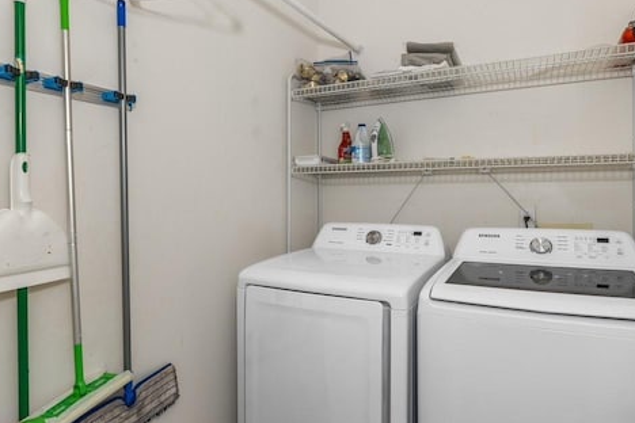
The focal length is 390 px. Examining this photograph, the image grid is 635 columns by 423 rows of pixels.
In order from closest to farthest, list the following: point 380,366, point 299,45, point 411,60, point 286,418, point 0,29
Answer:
point 0,29 < point 380,366 < point 286,418 < point 411,60 < point 299,45

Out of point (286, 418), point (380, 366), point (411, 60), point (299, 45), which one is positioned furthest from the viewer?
point (299, 45)

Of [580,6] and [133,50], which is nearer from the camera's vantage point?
[133,50]

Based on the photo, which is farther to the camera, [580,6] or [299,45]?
[299,45]

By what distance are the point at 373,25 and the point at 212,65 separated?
1.09 m

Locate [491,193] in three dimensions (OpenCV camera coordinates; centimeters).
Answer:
(89, -9, 191)

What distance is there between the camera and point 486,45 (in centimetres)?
190

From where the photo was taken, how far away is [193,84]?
59.5 inches

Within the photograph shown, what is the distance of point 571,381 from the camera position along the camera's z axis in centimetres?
98

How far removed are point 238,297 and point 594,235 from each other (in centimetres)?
138

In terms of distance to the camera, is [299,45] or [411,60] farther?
[299,45]

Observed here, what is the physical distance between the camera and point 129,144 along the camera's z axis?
130 cm

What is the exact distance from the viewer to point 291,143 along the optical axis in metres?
2.08

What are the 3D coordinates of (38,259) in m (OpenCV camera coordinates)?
(-0.67, 0.11, 1.00)

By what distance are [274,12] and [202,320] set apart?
4.92 feet

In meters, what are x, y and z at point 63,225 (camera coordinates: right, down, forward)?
(-0.69, 0.04, 1.12)

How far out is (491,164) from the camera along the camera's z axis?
1691 mm

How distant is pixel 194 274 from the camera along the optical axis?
1.54 m

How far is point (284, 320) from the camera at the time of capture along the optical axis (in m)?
1.41

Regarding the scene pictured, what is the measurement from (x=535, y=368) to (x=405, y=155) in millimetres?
1339

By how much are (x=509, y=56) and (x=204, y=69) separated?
145 centimetres

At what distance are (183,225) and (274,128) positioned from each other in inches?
29.4

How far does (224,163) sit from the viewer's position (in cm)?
167
